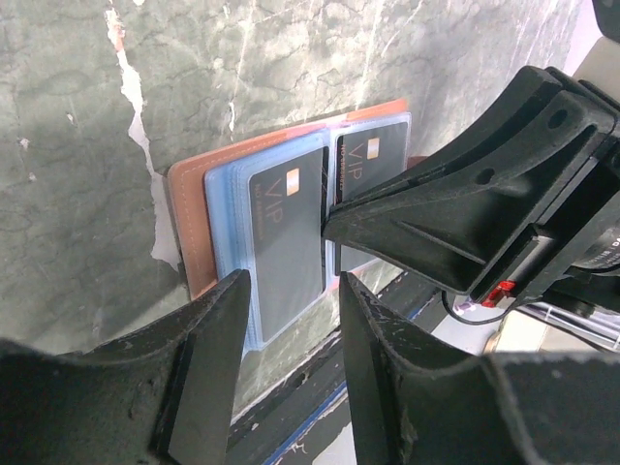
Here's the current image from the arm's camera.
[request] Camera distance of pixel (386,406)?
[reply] Around 5.3 cm
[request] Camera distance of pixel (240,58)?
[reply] Around 14.0 cm
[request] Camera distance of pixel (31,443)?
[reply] Around 3.6 cm
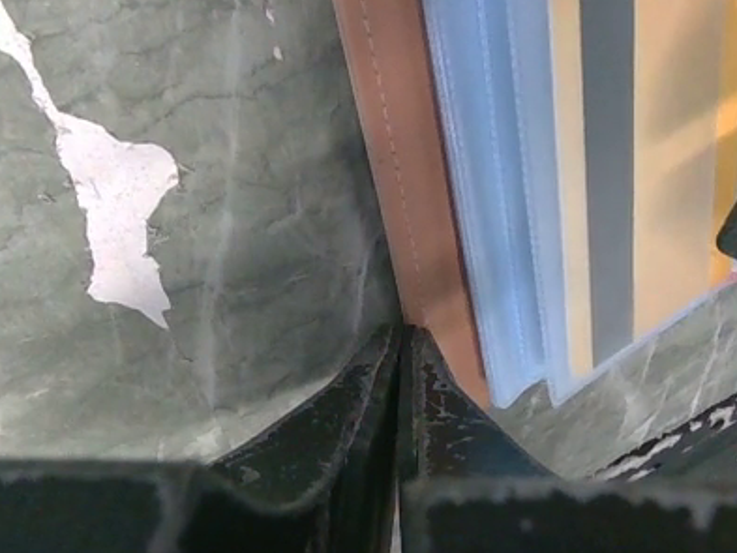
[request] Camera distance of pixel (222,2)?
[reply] Around 10.9 cm
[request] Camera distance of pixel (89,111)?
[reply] Around 11.0 cm
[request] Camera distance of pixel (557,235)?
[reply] Around 13.8 cm
